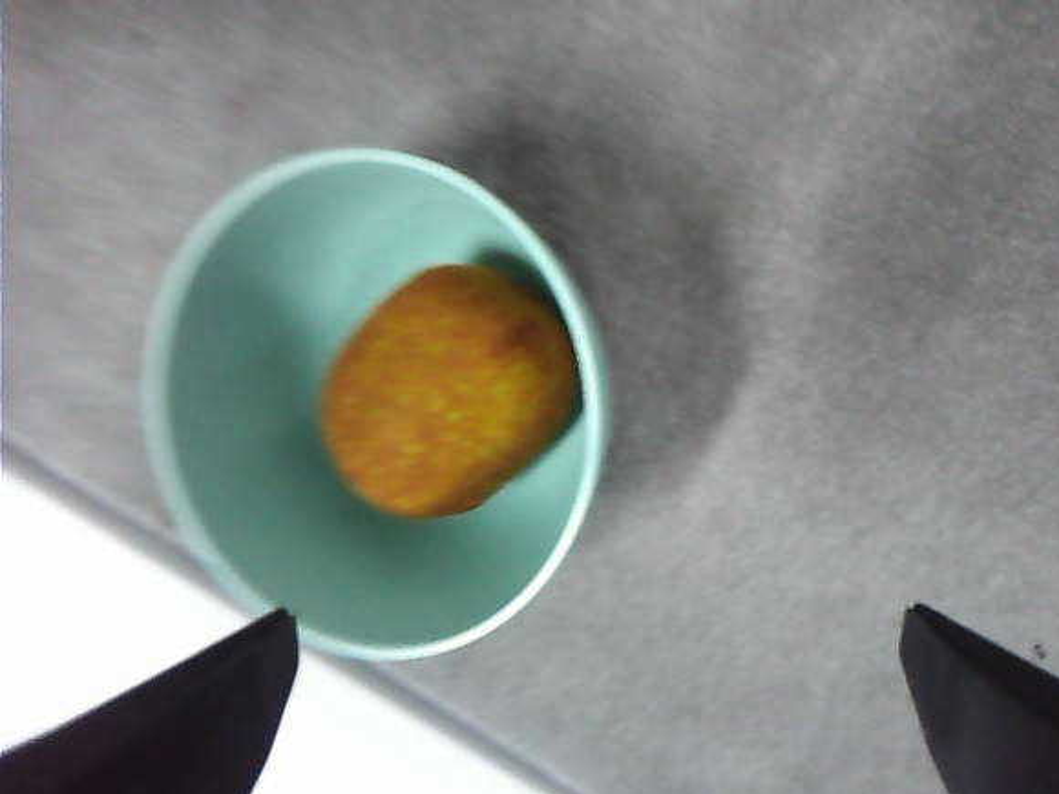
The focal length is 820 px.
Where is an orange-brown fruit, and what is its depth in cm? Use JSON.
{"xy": [450, 391], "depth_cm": 19.6}
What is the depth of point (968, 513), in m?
0.207
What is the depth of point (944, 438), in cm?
20.6
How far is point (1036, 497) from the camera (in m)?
0.202
